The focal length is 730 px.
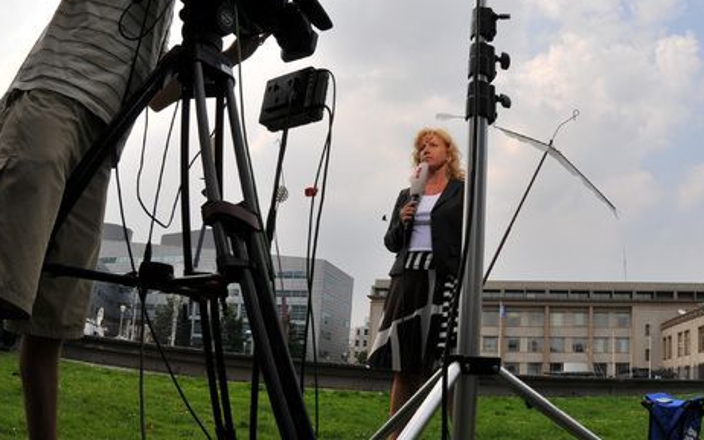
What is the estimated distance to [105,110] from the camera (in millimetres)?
2413

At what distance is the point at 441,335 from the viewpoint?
4.08m

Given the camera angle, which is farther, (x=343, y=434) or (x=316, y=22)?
(x=343, y=434)

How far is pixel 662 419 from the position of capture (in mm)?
4867

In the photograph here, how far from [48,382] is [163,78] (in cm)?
124

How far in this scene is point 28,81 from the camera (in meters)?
2.34

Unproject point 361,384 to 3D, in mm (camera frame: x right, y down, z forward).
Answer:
(263, 4143, 18420)

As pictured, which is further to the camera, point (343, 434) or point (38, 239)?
point (343, 434)

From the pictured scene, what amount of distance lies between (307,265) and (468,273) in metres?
0.61

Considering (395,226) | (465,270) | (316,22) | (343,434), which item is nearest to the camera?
(465,270)

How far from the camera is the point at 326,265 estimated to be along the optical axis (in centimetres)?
419

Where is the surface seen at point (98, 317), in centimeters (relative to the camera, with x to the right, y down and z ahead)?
(-911, 354, 2733)

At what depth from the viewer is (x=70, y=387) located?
23.0 feet

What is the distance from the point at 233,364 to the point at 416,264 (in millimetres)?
9109

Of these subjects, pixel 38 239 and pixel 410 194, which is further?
pixel 410 194

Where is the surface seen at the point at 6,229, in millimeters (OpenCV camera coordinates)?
(-939, 26, 2096)

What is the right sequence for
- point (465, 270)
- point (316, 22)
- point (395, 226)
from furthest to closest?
point (395, 226), point (316, 22), point (465, 270)

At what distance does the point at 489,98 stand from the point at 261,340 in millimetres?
995

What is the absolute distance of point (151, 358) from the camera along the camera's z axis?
1599cm

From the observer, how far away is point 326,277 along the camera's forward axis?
17.3 ft

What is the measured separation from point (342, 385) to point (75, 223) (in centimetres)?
1649

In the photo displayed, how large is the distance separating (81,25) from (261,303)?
122 centimetres

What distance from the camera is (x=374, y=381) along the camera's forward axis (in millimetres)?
18473
